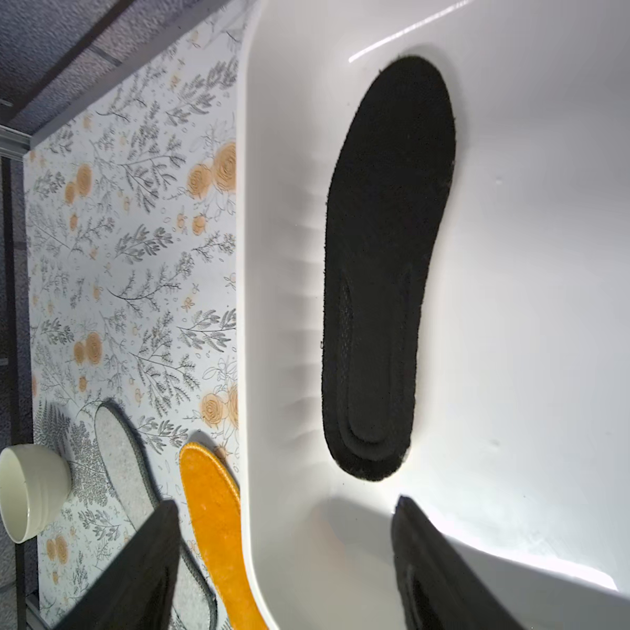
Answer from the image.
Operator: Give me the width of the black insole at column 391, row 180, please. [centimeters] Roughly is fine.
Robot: approx. 7 cm
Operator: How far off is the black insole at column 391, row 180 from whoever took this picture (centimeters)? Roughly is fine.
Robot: approx. 21 cm
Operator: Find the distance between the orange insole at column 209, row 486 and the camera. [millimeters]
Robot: approx. 320 mm
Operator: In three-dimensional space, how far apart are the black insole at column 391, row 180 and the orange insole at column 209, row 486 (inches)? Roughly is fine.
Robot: approx. 11 in
